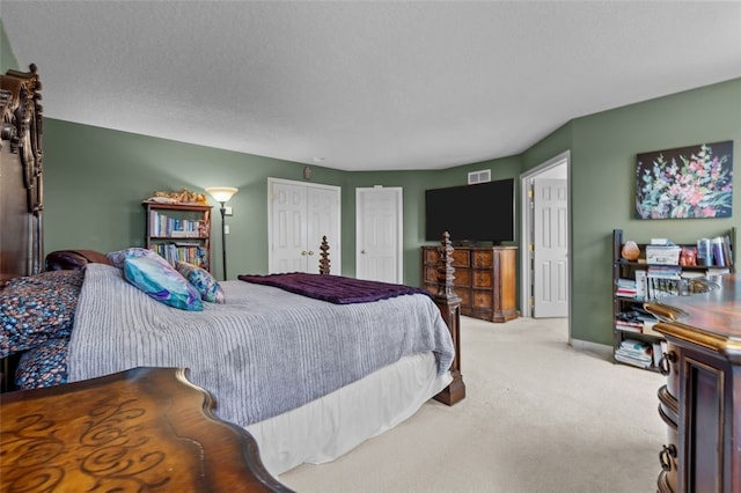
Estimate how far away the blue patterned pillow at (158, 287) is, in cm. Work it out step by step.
Opposite edges: (123, 262), (203, 306)
True size ≈ 43.9 cm
Size in pixels = √((203 - 123)² + (306 - 262)²) = 91 px
Focal length ≈ 330 px
Distance from the camera = focal length · true size / size in pixels = 330 · 43.9 / 91 = 159.2 cm
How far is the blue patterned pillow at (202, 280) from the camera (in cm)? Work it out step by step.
Opposite edges: (185, 262), (220, 303)
True size ≈ 31.6 cm
Size in pixels = √((220 - 185)² + (303 - 262)²) = 54 px
Distance from the camera = focal length · true size / size in pixels = 330 · 31.6 / 54 = 193.1 cm
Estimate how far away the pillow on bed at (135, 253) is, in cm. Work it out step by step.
Opposite edges: (107, 258), (164, 258)
True size ≈ 31.8 cm
Size in pixels = 164 - 107 = 57 px
Distance from the camera = focal length · true size / size in pixels = 330 · 31.8 / 57 = 184.1 cm
